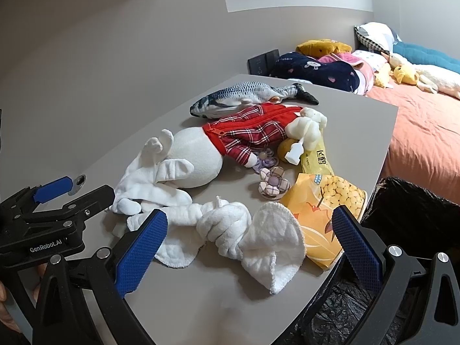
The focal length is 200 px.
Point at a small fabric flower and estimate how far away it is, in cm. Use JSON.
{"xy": [273, 186], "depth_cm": 24.1}
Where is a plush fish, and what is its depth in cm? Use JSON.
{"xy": [224, 102], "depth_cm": 37.8}
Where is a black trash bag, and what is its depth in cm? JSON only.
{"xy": [407, 215], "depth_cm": 28.7}
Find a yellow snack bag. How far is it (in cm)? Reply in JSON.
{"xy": [315, 162], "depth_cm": 24.9}
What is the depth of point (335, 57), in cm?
70.6
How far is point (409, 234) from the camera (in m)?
0.292
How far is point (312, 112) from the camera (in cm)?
27.2
